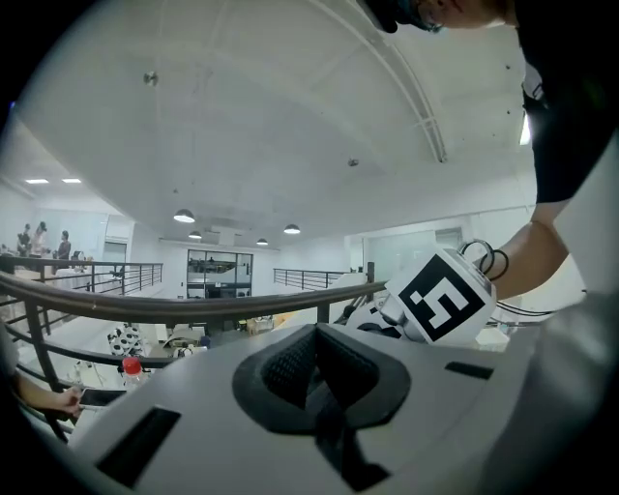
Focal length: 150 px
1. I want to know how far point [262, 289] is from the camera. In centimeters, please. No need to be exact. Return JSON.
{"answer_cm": 630}
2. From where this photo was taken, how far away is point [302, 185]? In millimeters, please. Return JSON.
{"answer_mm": 3996}
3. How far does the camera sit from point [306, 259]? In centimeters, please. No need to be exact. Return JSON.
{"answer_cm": 577}
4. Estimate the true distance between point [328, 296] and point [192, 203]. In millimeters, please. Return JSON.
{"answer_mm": 5780}
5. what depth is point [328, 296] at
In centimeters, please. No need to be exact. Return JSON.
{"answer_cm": 77}
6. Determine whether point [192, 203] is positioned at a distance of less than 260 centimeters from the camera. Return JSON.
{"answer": false}
